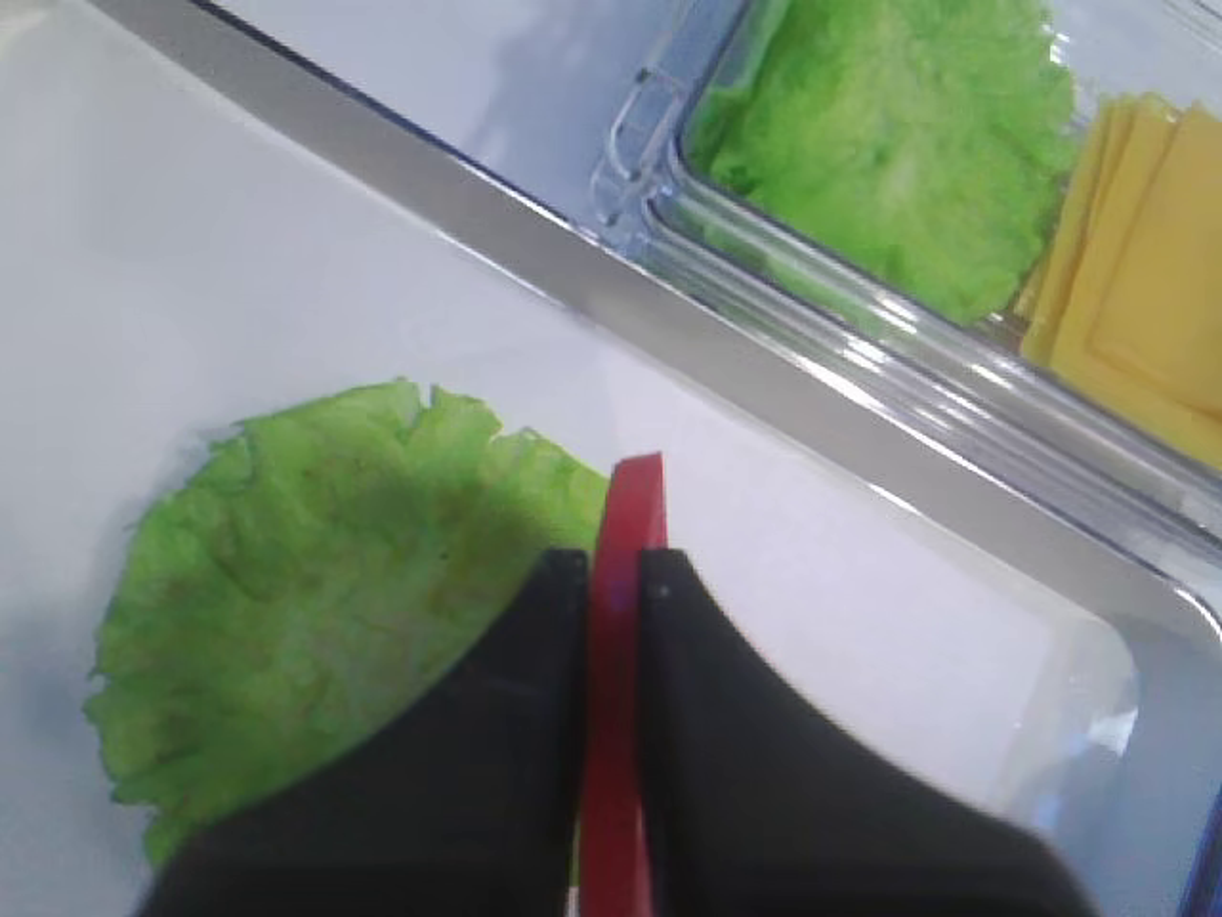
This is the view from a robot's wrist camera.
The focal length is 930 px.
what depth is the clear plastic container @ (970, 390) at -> 21.0 cm.
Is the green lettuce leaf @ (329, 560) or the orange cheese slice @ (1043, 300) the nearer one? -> The green lettuce leaf.
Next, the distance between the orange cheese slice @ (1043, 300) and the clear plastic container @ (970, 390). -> 4.3 cm.
